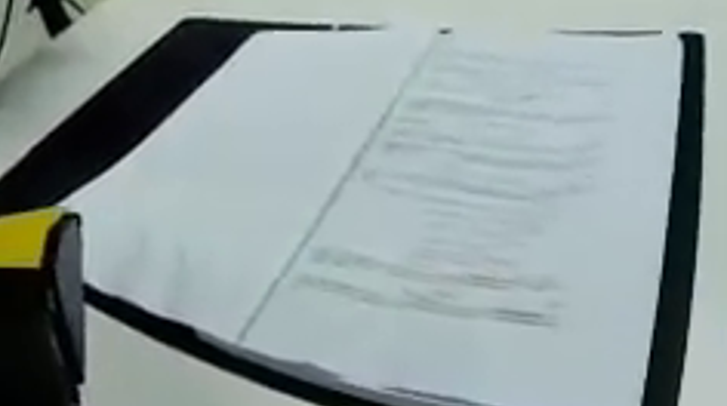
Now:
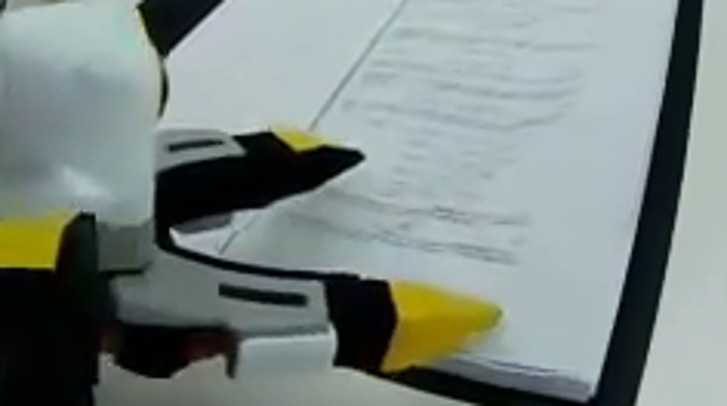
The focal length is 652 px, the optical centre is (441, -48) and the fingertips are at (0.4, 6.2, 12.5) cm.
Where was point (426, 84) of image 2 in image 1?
[446, 154]
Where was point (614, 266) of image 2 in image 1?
[642, 325]
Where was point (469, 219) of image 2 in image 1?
[504, 285]
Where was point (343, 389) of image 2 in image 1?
out of view
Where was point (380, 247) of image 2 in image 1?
[417, 313]
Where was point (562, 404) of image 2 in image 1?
out of view
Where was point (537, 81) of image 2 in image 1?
[555, 152]
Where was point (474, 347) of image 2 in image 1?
[517, 403]
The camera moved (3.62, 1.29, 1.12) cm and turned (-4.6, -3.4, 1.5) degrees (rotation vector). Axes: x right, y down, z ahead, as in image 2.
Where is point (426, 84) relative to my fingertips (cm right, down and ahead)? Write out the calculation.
In image 1: (446, 154)
Lens distortion: small
With the camera's turn undone = (446, 154) rotated by (4.6, 3.4, -1.5) degrees = (489, 98)
Shift in x = 489 - 426 = 63 px
Pixels from centre = 489 - 441 = 48 px
Depth = (focal length · move right - pixels from centre · move ahead) / shift = (652 · 3.62 - 48 · 1.12) / 63 = (2360.24 - 53.76) / 63 = 2306.48 / 63 = 36.6 cm
Right of the camera ≈ -0.8 cm
Down from the camera ≈ 7.6 cm
From the fingertips = (right, down, depth) - fingertips = (-0.8, 7.6, 36.6) - (0.4, 6.2, 12.5) = (-1.2, 1.4, 24.1) cm
Between the fingers? no
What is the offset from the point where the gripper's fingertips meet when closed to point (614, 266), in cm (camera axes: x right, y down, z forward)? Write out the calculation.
In image 1: (642, 325)
Lens distortion: too large to triangulate
Depth ≈ 23.1 cm
Right of the camera ≈ 6.9 cm
Down from the camera ≈ 12.5 cm
From the fingertips = (right, down, depth) - fingertips = (6.9, 12.5, 23.1) - (0.4, 6.2, 12.5) = (6.5, 6.3, 10.6) cm
Between the fingers? no
